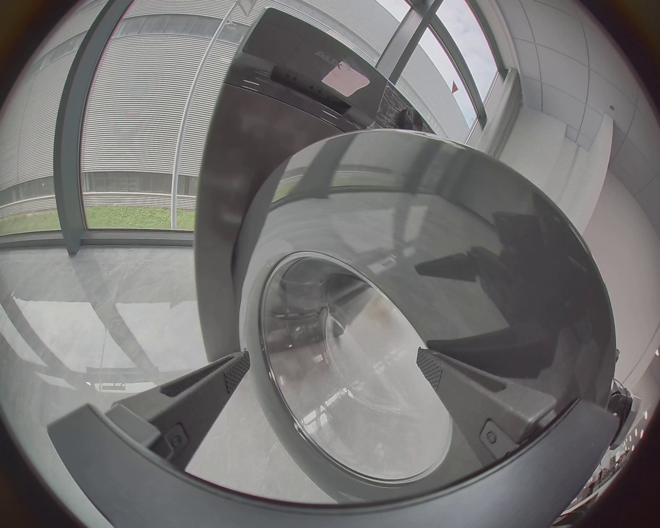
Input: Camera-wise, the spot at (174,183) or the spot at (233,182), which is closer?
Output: the spot at (233,182)
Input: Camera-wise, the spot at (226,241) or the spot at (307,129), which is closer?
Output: the spot at (307,129)
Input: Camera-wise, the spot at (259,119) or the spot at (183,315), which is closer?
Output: the spot at (259,119)
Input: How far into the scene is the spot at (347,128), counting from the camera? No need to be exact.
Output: 9 inches
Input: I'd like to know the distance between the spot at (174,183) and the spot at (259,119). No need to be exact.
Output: 35 inches
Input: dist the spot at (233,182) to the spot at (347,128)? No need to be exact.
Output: 7 inches
